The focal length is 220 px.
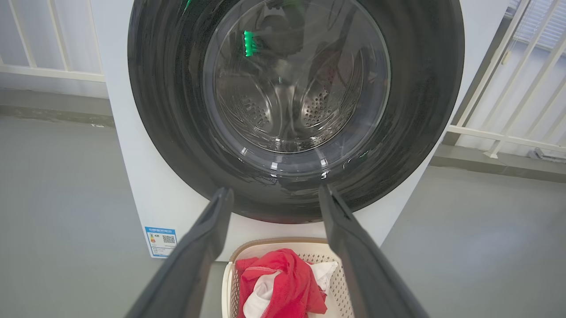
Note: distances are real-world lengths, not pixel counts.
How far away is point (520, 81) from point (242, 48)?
4.276ft

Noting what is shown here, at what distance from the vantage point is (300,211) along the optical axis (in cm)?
40.8

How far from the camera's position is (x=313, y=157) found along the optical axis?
42.1 centimetres

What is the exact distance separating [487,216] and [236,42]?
118.1 centimetres

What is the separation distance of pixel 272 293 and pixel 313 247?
171 mm

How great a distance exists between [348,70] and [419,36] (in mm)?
101

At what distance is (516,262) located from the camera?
0.673 meters

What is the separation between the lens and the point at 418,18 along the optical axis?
269 millimetres

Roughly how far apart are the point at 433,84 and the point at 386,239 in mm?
552

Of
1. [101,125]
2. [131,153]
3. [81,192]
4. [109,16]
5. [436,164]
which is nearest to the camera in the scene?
[109,16]

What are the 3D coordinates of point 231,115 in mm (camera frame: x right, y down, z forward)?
(-88, -65, 375)

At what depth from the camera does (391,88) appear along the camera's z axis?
0.329 m

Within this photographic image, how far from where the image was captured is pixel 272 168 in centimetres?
41.1

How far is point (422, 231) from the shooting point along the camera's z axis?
0.756 metres

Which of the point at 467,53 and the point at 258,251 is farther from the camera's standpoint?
the point at 258,251

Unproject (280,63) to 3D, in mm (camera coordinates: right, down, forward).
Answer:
(-2, -139, 339)

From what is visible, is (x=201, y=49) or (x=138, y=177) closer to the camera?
(x=201, y=49)

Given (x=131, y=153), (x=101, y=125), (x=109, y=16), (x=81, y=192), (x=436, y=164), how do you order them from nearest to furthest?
1. (x=109, y=16)
2. (x=131, y=153)
3. (x=81, y=192)
4. (x=101, y=125)
5. (x=436, y=164)

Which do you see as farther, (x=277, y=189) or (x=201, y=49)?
(x=277, y=189)

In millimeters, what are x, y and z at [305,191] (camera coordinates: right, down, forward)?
(43, 72, 402)

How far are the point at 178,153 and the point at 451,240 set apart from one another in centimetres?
90.3

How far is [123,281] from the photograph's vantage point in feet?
1.530

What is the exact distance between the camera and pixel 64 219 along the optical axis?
0.568 meters
